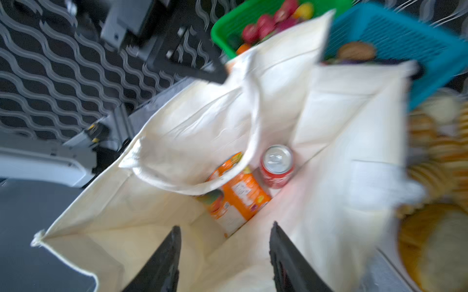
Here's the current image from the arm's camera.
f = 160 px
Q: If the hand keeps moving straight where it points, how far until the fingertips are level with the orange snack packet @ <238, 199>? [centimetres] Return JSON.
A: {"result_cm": 19.2}
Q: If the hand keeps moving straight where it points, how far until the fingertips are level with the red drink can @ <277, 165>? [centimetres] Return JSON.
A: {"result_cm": 18.8}
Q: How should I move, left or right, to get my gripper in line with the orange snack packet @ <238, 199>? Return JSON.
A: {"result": "right"}
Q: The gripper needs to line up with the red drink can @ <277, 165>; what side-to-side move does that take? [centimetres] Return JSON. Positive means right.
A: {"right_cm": 9.9}
